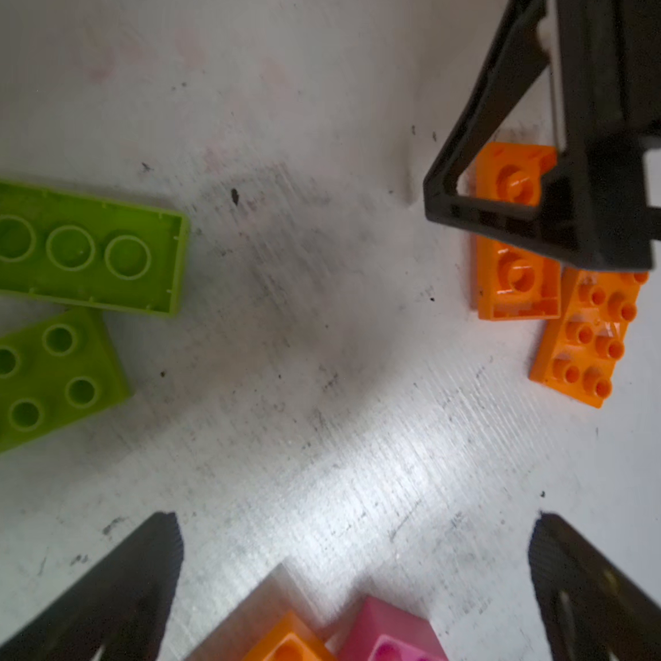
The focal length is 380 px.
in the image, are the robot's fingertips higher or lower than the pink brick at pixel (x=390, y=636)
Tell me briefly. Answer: In the image, the robot's fingertips appear higher than the pink brick at pixel (x=390, y=636).
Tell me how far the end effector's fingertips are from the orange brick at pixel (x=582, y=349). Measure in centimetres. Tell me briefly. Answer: 12.1 cm from the fingertips.
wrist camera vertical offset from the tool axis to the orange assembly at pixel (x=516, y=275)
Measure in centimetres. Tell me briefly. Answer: 3.3 cm up relative to the gripper axis.
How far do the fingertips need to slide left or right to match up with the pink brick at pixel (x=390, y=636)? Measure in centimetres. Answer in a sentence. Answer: I'd say 1.2 cm to the right.
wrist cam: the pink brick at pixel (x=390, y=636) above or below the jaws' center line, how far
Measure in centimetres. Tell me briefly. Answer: Should be 6.7 cm down.
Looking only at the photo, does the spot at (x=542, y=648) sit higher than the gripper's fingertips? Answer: No.
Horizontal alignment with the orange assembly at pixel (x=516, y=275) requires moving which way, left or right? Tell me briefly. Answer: Going by the photo, right.
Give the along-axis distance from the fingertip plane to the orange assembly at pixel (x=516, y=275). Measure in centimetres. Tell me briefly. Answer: 8.0 cm.
